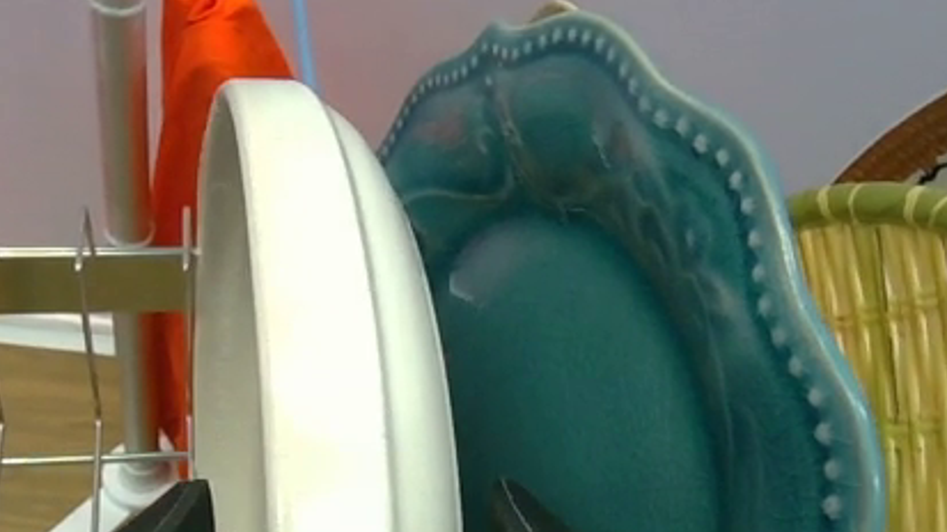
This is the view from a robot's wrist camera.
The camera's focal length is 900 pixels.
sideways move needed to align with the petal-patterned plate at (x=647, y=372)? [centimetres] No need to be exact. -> right: 4
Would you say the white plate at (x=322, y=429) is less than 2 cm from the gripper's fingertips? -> no
